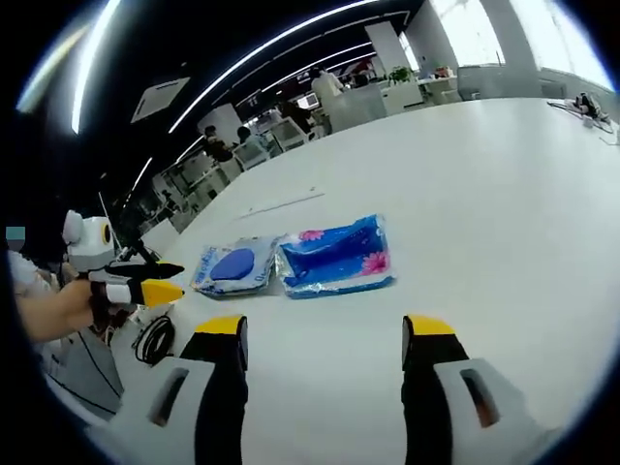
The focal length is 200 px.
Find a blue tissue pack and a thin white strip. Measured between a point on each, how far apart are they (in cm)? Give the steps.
Blue tissue pack: pixel (336, 261), depth ~ 23.8 cm
Thin white strip: pixel (233, 68), depth ~ 296.4 cm
Gap in the image plane ~ 374.8 cm
Depth gap = 296.4 - 23.8 = 272.6 cm
Straight-line distance = sqrt(gap in the image plane**2 + depth gap**2) = sqrt(374.8**2 + 272.6**2) = 463.4 cm
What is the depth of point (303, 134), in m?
2.429
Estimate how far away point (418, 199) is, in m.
0.271
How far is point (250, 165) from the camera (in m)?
2.988
